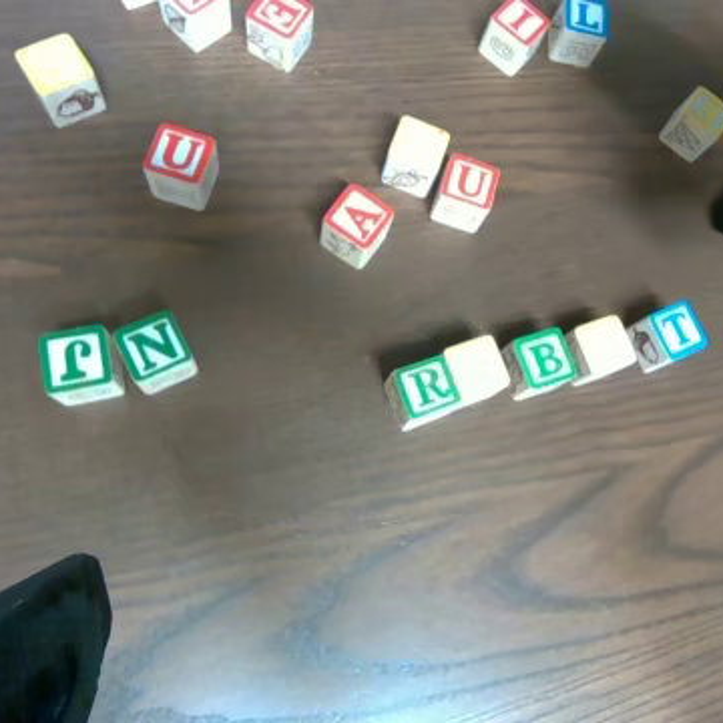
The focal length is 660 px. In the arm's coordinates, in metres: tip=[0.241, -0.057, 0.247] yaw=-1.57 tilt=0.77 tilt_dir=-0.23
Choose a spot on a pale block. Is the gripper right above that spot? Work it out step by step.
Pale block: pixel (420, 141)
Spot straight below the gripper: (307, 566)
Error right in the picture ~ 0.049 m
Error up in the picture ~ 0.235 m
Picture right, in the arm's axes = (cos(yaw), sin(yaw)) = (cos(-1.57), sin(-1.57)) = (0.001, -1.000)
Picture up, in the arm's axes = (-sin(yaw), cos(yaw)) = (1.000, 0.001)
Move = error right * picture right + error up * picture up = 0.049 * (0.001, -1.000) + 0.235 * (1.000, 0.001) = (0.235, -0.049) m
Target = tip + move = (0.241, -0.057) + (0.235, -0.049) = (0.476, -0.106) m
Length of the move = sqrt(0.235**2 + (-0.049)**2) = 0.240 m
Lined up (within 0.02 m)? 0.240 >= 0.02, so no
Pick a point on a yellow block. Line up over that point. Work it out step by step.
Yellow block: pixel (55, 63)
Spot straight below the gripper: (307, 566)
Error right in the picture ~ -0.149 m
Error up in the picture ~ 0.253 m
Picture right, in the arm's axes = (cos(yaw), sin(yaw)) = (cos(-1.57), sin(-1.57)) = (0.001, -1.000)
Picture up, in the arm's axes = (-sin(yaw), cos(yaw)) = (1.000, 0.001)
Move = error right * picture right + error up * picture up = -0.149 * (0.001, -1.000) + 0.253 * (1.000, 0.001) = (0.253, 0.149) m
Target = tip + move = (0.241, -0.057) + (0.253, 0.149) = (0.494, 0.092) m
Length of the move = sqrt(0.253**2 + 0.149**2) = 0.294 m
Already lined up (within 0.02 m)? 0.294 >= 0.02, so no
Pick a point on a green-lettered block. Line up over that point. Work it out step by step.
Green-lettered block: pixel (153, 344)
Spot straight below the gripper: (307, 566)
Error right in the picture ~ -0.081 m
Error up in the picture ~ 0.103 m
Picture right, in the arm's axes = (cos(yaw), sin(yaw)) = (cos(-1.57), sin(-1.57)) = (0.001, -1.000)
Picture up, in the arm's axes = (-sin(yaw), cos(yaw)) = (1.000, 0.001)
Move = error right * picture right + error up * picture up = -0.081 * (0.001, -1.000) + 0.103 * (1.000, 0.001) = (0.103, 0.081) m
Target = tip + move = (0.241, -0.057) + (0.103, 0.081) = (0.344, 0.024) m
Length of the move = sqrt(0.103**2 + 0.081**2) = 0.131 m
Already lined up (within 0.02 m)? 0.131 >= 0.02, so no
